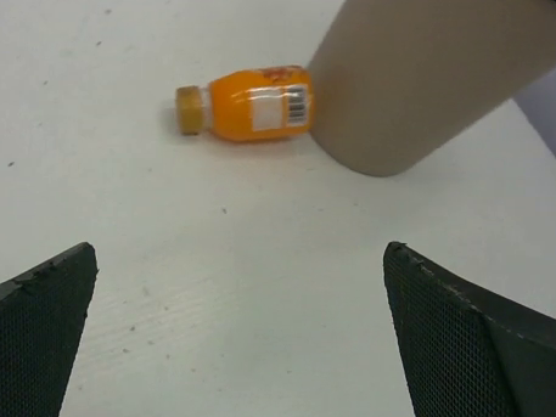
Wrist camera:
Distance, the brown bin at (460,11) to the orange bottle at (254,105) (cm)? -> About 17.1 cm
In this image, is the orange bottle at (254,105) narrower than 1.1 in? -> No
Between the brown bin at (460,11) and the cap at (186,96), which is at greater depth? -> The cap
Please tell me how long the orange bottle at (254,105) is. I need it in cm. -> About 11.7 cm
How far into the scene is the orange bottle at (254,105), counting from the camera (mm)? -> About 404 mm
